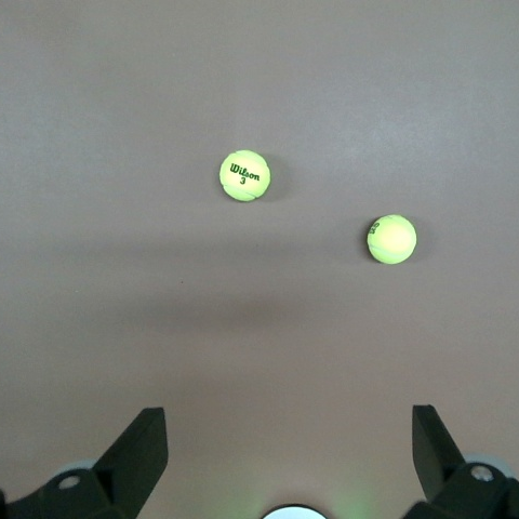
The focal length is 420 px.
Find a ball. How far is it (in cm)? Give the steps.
Pixel: (243, 175)
Edge pixels: (244, 150), (244, 201)
Apparent span = 201 − 150 = 51 px
Real span ≈ 6.7 cm
Depth = focal length × real span ÷ apparent span = 420 × 6.7 ÷ 51 = 55.2 cm
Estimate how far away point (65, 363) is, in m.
0.668
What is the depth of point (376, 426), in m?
0.688
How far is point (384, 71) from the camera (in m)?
0.584
